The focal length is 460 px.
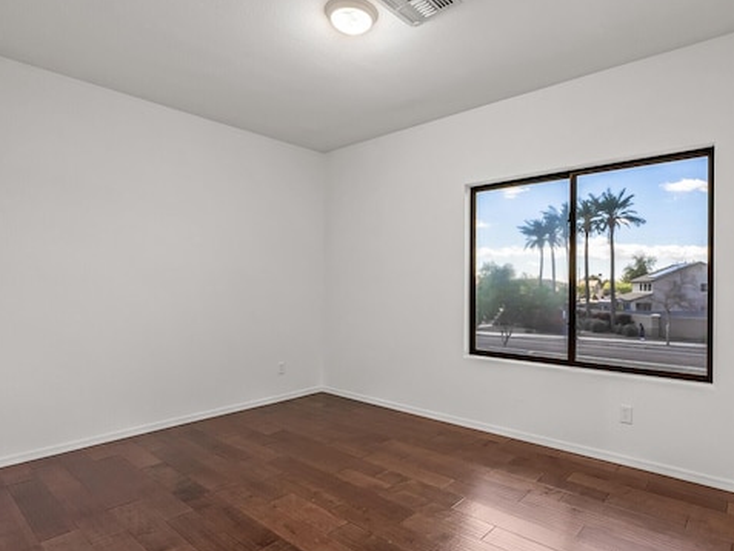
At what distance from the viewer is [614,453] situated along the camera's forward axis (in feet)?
10.2

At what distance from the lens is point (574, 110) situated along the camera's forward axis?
3370mm

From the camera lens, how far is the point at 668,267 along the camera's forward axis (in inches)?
121

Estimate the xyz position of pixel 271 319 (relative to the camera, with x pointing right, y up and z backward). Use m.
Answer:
(-1.00, -0.47, -5.04)

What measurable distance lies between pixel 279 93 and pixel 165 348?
2409 millimetres

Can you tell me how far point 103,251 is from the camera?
3.91m

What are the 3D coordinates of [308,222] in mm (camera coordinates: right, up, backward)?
(-647, 604, -5382)

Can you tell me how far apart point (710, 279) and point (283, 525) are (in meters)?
2.95

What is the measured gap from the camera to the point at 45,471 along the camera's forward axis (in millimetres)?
3316

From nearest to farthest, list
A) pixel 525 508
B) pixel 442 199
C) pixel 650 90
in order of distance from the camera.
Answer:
pixel 525 508 < pixel 650 90 < pixel 442 199

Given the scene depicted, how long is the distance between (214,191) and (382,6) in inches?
102

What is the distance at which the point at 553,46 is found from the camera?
115 inches

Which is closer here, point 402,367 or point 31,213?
point 31,213

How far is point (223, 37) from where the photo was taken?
306 cm

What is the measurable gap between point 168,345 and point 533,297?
3.23m

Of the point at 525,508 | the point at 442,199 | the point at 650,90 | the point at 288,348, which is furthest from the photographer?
the point at 288,348

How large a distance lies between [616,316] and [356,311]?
106 inches

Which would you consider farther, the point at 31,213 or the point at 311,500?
the point at 31,213

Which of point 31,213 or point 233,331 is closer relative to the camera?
point 31,213

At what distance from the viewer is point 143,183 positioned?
4.14 meters

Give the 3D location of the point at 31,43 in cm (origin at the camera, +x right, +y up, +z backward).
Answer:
(-216, 150, -326)

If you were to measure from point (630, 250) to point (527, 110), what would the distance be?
4.56 ft

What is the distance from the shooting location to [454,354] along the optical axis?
4142 mm
